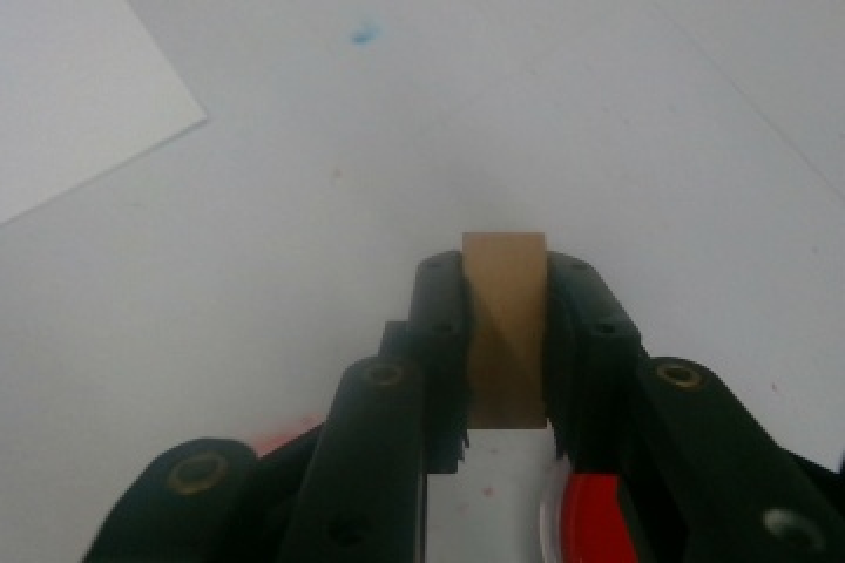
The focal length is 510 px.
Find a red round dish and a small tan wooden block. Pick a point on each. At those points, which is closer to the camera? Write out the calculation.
Red round dish: pixel (592, 521), depth ≈ 15.0 cm
Small tan wooden block: pixel (503, 327), depth ≈ 9.7 cm
Compare the depths: 9.7 < 15.0
Closer: small tan wooden block
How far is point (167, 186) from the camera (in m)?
0.169
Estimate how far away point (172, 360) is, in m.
0.155
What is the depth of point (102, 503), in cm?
14.2
